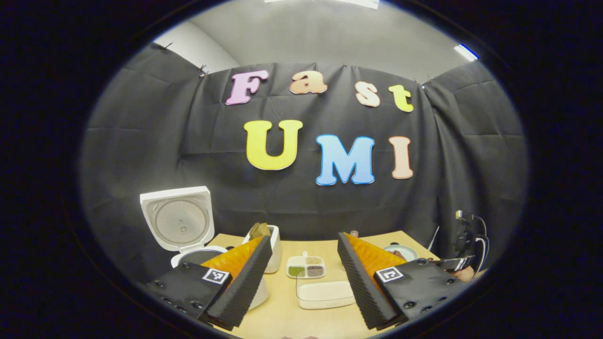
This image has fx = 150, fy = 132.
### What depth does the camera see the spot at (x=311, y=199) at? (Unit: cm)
approximately 88.2 cm

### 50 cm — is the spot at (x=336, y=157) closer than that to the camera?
no

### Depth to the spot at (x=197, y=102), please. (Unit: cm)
approximately 82.2 cm

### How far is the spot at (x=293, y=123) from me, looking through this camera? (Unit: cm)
approximately 85.4 cm

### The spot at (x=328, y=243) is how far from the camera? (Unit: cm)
approximately 78.5 cm

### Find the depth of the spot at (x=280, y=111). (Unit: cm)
approximately 85.7 cm

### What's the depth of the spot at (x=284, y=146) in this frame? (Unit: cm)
approximately 87.0 cm

